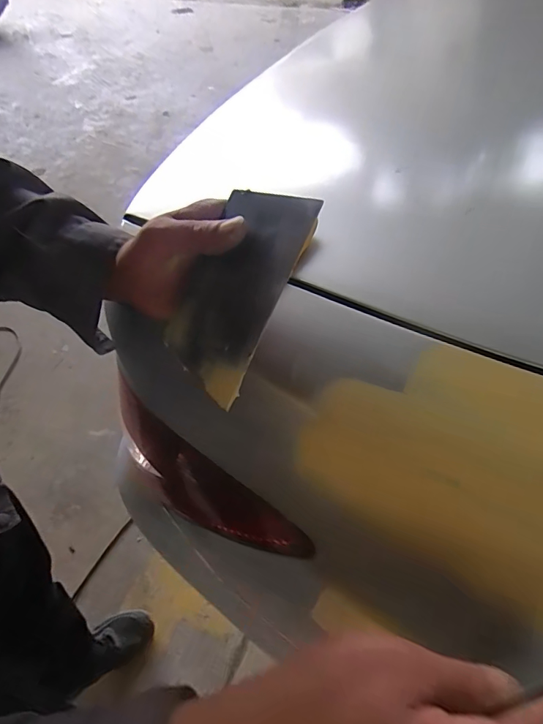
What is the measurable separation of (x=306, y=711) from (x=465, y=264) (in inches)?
86.63

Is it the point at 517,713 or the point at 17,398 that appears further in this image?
the point at 17,398

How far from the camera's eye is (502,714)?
7.61 inches

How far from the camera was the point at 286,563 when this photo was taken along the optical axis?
39.0cm

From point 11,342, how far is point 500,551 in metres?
1.985

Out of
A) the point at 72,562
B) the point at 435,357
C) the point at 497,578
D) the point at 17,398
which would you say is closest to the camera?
the point at 497,578

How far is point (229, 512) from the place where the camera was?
40.7 centimetres

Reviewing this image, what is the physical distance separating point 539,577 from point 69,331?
6.157ft

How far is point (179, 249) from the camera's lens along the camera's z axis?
0.971ft

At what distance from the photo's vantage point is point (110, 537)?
1.330 m

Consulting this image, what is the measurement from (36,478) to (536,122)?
206.4cm

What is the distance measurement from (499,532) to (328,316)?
0.180m

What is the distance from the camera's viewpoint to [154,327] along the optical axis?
0.387 meters

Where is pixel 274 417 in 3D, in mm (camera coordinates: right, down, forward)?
(2, 41, 339)

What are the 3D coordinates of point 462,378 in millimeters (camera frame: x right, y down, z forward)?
(123, 11, 291)

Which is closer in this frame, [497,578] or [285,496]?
[497,578]

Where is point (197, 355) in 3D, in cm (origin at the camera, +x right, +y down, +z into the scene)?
(-4.5, -0.4, 27.6)

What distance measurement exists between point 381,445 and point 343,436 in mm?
25

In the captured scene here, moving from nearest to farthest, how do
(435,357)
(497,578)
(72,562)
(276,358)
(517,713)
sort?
1. (517,713)
2. (497,578)
3. (435,357)
4. (276,358)
5. (72,562)

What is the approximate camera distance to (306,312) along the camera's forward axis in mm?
350

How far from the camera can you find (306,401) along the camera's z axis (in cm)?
31.8

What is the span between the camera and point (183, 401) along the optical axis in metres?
0.394

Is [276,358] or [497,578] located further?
[276,358]
